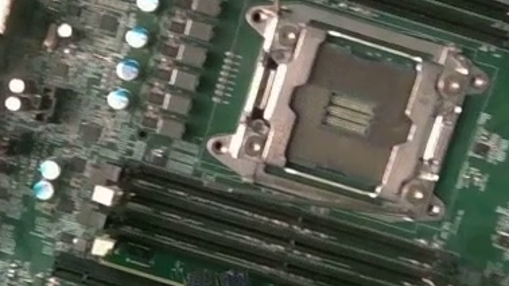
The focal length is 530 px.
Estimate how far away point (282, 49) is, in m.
0.22
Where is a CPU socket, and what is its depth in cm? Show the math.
Pixel: (352, 112)
Opposite edges: (251, 86), (448, 142)
Apparent size = sqrt((448 - 251)^2 + (142 - 86)^2) = 205 px
Actual size: about 8.4 cm
Depth = focal length * actual size / apparent size = 530 * 8.4 / 205 = 21.7 cm
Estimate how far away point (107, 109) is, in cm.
22.5
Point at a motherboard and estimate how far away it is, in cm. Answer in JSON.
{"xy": [325, 85], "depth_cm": 21.8}
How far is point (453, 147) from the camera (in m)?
0.22
